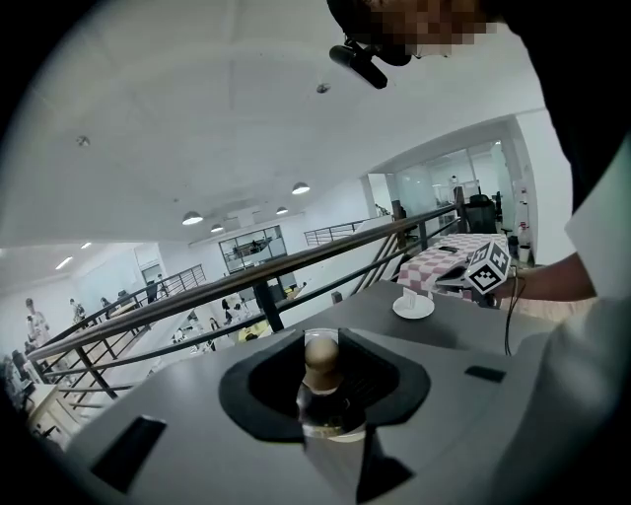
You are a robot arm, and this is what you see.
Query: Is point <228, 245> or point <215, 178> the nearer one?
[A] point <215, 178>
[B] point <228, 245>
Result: [A]
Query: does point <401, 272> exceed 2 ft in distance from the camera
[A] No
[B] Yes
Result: [B]
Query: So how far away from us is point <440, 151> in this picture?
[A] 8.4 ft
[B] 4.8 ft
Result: [A]
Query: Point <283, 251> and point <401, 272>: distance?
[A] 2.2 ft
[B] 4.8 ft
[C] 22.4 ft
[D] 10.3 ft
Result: [C]
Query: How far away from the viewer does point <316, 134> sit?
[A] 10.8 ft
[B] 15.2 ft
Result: [A]
